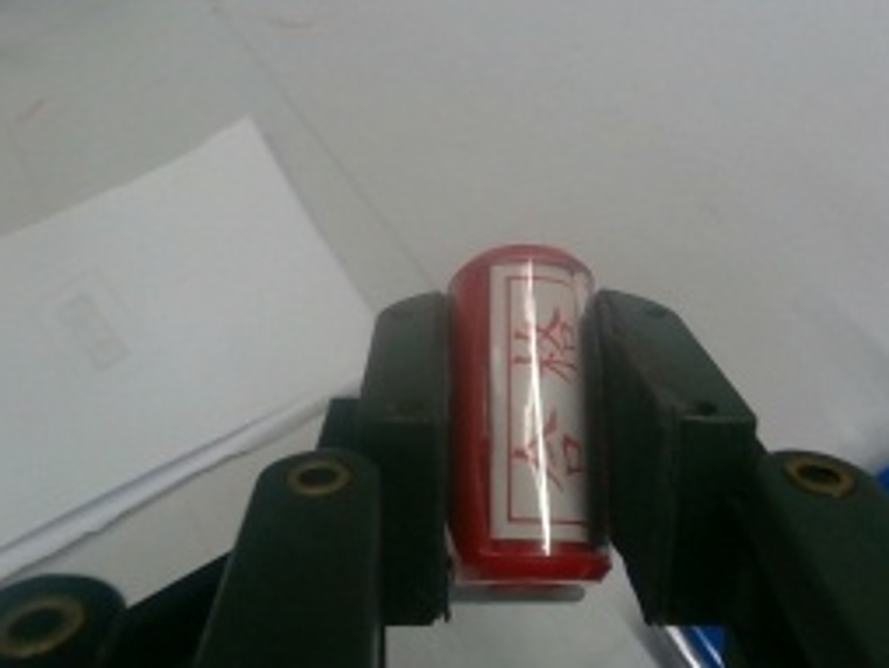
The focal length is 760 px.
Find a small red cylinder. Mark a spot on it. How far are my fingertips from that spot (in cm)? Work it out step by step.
Where the fingertips would meet: at (513, 372), depth ≈ 11.2 cm
Small red cylinder: at (530, 543), depth ≈ 8.9 cm
Ahead = object depth - fingertip depth = 8.9 - 11.2 = -2.3 cm
Right of the fingertips ≈ 0.0 cm
Down from the fingertips ≈ 1.8 cm
Straight-line distance = √(ahead² + right² + down²) = √((-2.3)² + 0.0² + 1.8²) = 2.9 cm
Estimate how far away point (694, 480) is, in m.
0.075
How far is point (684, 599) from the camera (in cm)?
7.8
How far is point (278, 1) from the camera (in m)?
0.302
